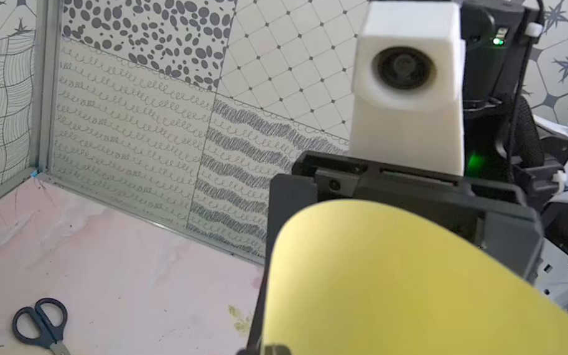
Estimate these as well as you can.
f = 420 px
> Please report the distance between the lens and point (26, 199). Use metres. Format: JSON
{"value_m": 0.77}
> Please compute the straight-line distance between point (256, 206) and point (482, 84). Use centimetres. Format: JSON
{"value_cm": 66}
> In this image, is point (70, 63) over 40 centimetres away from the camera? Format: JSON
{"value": true}
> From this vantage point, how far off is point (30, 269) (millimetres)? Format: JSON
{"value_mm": 651}
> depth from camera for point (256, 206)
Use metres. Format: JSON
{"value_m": 0.87}
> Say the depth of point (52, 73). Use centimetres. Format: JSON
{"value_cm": 80}
